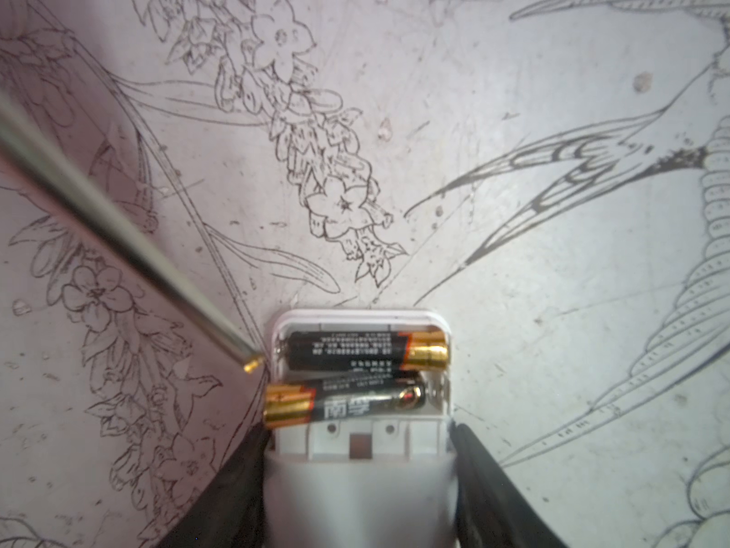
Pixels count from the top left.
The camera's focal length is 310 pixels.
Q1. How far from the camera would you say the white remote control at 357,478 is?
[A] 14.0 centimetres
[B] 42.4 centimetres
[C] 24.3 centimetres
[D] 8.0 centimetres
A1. [D]

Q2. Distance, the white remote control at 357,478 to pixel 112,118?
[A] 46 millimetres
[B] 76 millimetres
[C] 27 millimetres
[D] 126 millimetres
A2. [D]

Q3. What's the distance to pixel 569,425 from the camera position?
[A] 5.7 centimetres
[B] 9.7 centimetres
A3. [B]

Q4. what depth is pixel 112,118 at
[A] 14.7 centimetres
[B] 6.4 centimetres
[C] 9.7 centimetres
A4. [C]

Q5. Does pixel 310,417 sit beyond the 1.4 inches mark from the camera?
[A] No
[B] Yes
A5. [B]

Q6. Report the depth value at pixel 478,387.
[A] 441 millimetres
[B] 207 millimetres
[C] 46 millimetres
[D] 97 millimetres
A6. [D]

